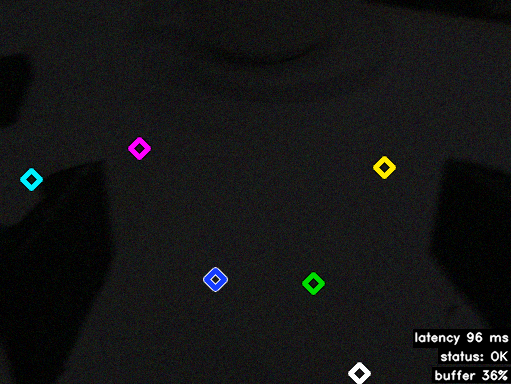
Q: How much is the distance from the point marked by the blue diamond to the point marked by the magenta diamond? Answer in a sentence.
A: The segment joining the point marked by the blue diamond and the point marked by the magenta diamond has a length of 12.1cm.
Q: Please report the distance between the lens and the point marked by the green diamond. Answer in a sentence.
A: The z-distance from the camera to the point marked by the green diamond is 19.1cm.
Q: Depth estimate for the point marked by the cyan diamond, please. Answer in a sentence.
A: The estimated depth of the point marked by the cyan diamond from the camera is 26.5cm.
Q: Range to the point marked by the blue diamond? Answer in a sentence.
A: The distance between the lens and the point marked by the blue diamond is 19.6cm.
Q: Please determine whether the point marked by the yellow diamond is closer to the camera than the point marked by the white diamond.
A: no
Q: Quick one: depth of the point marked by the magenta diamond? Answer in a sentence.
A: Looking through the camera, the point marked by the magenta diamond is about 28.0cm away.
